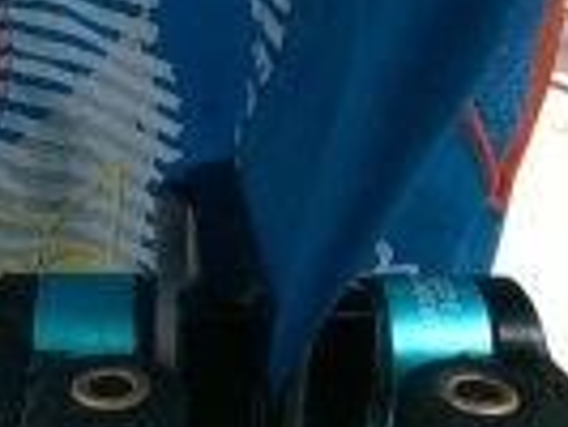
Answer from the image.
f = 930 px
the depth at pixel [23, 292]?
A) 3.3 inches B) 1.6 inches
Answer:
A
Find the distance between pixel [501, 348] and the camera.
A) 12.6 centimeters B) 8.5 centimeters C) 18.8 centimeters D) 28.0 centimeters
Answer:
B
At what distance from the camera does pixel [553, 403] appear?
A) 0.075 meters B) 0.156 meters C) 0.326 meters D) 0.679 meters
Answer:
A
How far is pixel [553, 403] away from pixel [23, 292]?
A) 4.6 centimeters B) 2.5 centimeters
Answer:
A
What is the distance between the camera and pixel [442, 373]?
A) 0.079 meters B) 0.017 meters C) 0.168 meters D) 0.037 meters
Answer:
A
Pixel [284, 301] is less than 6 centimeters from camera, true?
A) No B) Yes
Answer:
A
